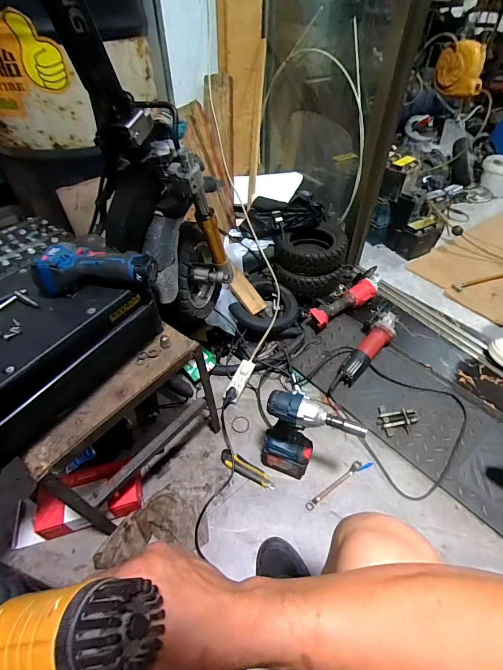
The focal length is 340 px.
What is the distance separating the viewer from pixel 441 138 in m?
2.061

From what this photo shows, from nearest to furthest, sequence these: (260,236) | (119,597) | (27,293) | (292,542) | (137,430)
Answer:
1. (119,597)
2. (27,293)
3. (292,542)
4. (137,430)
5. (260,236)

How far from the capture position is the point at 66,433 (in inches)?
22.26

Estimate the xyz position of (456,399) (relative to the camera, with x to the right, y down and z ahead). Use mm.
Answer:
(575, 182, 953)

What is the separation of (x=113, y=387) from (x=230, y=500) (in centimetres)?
43.6

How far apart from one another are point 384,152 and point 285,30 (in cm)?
71.0

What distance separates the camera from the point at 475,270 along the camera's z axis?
1.342 m

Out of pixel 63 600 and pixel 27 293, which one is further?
pixel 27 293

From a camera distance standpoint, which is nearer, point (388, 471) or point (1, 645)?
point (1, 645)

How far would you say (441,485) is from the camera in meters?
0.854

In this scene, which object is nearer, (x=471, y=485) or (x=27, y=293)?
(x=27, y=293)

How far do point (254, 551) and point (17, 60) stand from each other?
132.5cm

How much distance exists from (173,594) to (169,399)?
799 mm

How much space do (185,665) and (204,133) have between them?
1443 mm

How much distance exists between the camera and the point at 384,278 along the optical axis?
1.321m

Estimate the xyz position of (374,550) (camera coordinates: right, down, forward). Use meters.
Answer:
(0.120, 0.209, 0.330)

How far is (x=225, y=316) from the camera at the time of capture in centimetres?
115.8

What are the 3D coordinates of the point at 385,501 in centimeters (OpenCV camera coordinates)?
(33.4, 41.4, 84.4)

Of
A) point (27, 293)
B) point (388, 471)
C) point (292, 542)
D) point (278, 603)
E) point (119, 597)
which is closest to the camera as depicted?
point (119, 597)

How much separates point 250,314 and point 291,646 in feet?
3.163

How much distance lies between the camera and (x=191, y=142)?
1.204 metres

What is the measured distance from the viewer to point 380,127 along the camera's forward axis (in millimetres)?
1032

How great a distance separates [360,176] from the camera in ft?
3.753
